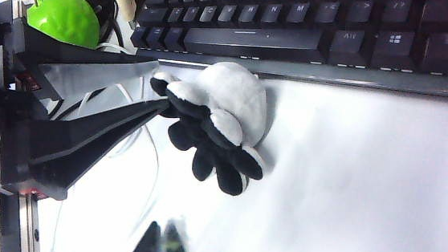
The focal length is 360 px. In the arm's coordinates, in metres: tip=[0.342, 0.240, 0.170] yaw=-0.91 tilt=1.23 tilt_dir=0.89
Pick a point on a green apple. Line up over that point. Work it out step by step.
Green apple: pixel (61, 14)
Where the gripper would land: below the picture
Gap right in the picture ~ -0.196 m
Gap up in the picture ~ 0.236 m
Picture right, in the arm's axes = (cos(yaw), sin(yaw)) = (cos(-0.91), sin(-0.91)) = (0.614, -0.790)
Picture up, in the arm's axes = (-sin(yaw), cos(yaw)) = (0.790, 0.614)
Move = gap right * picture right + gap up * picture up = -0.196 * (0.614, -0.790) + 0.236 * (0.790, 0.614) = (0.066, 0.300) m
Target = tip + move = (0.342, 0.240) + (0.066, 0.300) = (0.408, 0.540) m
Length of the move = sqrt(0.066**2 + 0.300**2) = 0.307 m
Lined up before the move (within 0.02 m)? 0.307 >= 0.02, so no
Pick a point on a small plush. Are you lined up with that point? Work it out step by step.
Small plush: pixel (218, 107)
Where the gripper would land: below the picture
Gap right in the picture ~ -0.033 m
Gap up in the picture ~ 0.090 m
Picture right, in the arm's axes = (cos(yaw), sin(yaw)) = (cos(-0.91), sin(-0.91)) = (0.614, -0.790)
Picture up, in the arm's axes = (-sin(yaw), cos(yaw)) = (0.790, 0.614)
Move = gap right * picture right + gap up * picture up = -0.033 * (0.614, -0.790) + 0.090 * (0.790, 0.614) = (0.051, 0.081) m
Target = tip + move = (0.342, 0.240) + (0.051, 0.081) = (0.393, 0.321) m
Length of the move = sqrt(0.051**2 + 0.081**2) = 0.096 m
Lined up (within 0.02 m)? 0.096 >= 0.02, so no
